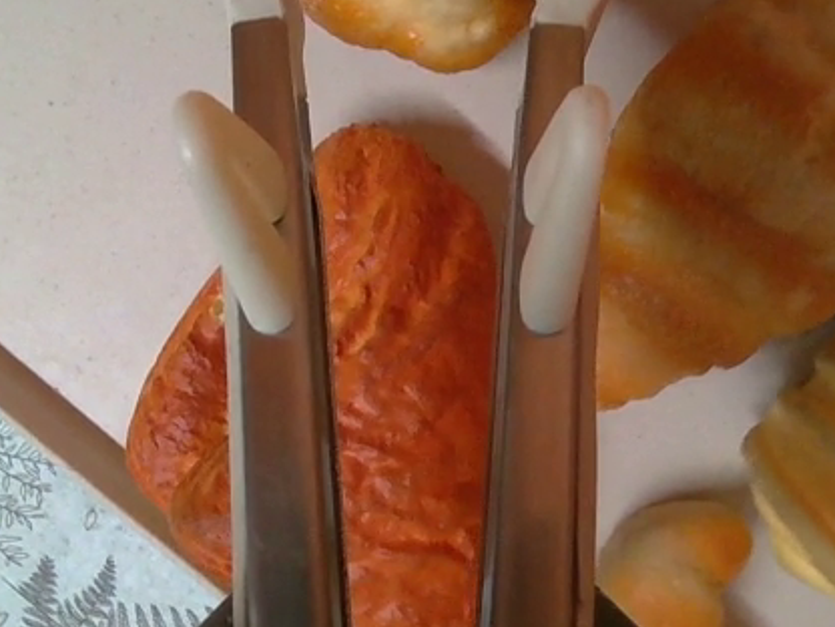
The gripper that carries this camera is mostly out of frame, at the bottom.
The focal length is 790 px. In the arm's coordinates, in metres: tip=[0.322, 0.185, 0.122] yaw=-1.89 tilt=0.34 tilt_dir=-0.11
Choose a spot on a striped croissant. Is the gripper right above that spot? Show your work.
Striped croissant: at (795, 151)
Spot straight below the gripper: (410, 623)
Offset right in the image ≈ 0.067 m
Offset up in the image ≈ 0.061 m
Image right, in the arm's axes = (cos(yaw), sin(yaw)) = (cos(-1.89), sin(-1.89)) = (-0.314, -0.949)
Image up, in the arm's axes = (-sin(yaw), cos(yaw)) = (0.949, -0.314)
Move = offset right × image right + offset up × image up = 0.067 × (-0.314, -0.949) + 0.061 × (0.949, -0.314) = (0.037, -0.083) m
New position = tip + move = (0.322, 0.185) + (0.037, -0.083) = (0.359, 0.102) m
Distance to move = √(0.037² + (-0.083)²) = 0.091 m
Lined up (within 0.02 m)? 0.091 ≥ 0.02, so no
